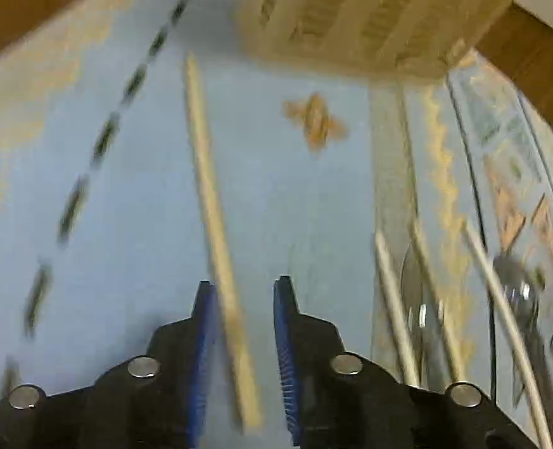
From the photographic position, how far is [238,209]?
180 mm

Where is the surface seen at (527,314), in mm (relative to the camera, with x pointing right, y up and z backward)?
(174, -65, -224)

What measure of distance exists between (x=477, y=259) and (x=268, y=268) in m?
0.14

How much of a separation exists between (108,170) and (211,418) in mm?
116

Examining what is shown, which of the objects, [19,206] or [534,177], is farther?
[534,177]

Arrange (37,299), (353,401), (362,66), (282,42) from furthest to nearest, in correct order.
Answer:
1. (362,66)
2. (282,42)
3. (37,299)
4. (353,401)

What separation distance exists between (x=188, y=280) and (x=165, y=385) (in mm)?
84

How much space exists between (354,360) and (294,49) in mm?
202

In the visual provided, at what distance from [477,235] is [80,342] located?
9.34 inches

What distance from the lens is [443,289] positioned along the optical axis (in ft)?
0.67

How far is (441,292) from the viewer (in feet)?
0.66

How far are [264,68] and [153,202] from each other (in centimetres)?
12.1

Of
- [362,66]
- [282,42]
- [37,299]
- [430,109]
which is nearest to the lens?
[37,299]

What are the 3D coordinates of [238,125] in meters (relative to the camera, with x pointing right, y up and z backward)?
(-0.020, 0.053, -0.203)

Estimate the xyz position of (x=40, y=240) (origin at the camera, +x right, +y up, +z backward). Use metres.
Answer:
(-0.097, -0.008, -0.139)

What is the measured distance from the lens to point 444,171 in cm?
25.2

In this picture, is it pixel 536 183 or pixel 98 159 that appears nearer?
pixel 98 159

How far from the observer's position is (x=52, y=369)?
121 millimetres

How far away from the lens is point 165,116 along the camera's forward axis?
18.9 cm

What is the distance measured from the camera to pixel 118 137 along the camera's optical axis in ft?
0.57

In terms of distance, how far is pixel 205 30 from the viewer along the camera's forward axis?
0.23 metres

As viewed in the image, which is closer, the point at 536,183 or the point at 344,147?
the point at 344,147

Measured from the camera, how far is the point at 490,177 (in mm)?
274
